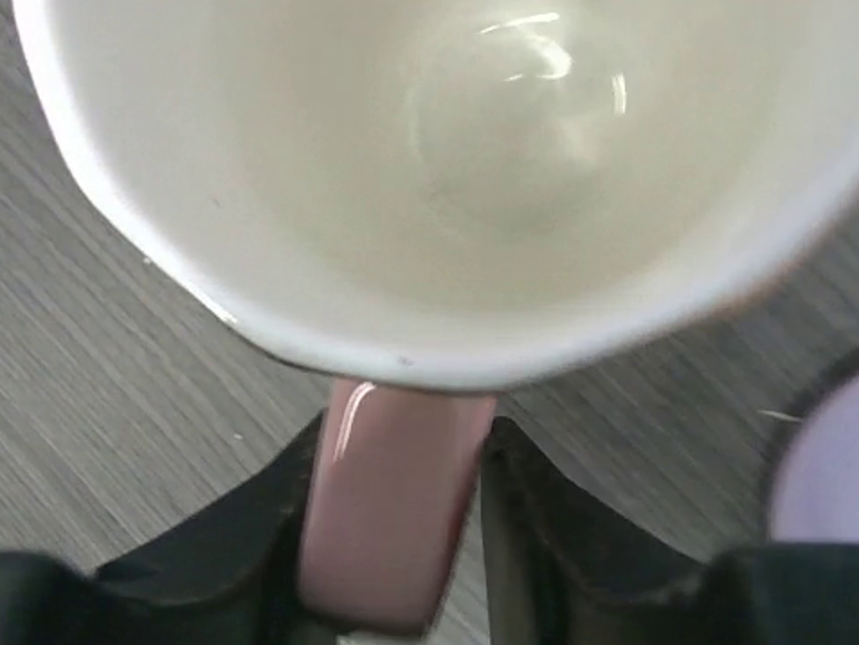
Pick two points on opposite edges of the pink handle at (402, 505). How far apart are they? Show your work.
True span ≈ 1.9 cm
Edges: (312, 483), (464, 521)
Span in the image = √((464 − 312)² + (521 − 483)²) = 157 px
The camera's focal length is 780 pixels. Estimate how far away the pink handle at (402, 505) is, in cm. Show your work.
Distance = focal length × true span / span in the image = 780 × 1.9 / 157 = 9.4 cm
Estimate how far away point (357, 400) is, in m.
0.092
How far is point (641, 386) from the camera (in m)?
0.173
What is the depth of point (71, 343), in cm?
19.6
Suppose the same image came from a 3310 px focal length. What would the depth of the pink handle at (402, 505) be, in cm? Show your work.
Distance = focal length × true span / span in the image = 3310 × 1.9 / 157 = 40.1 cm
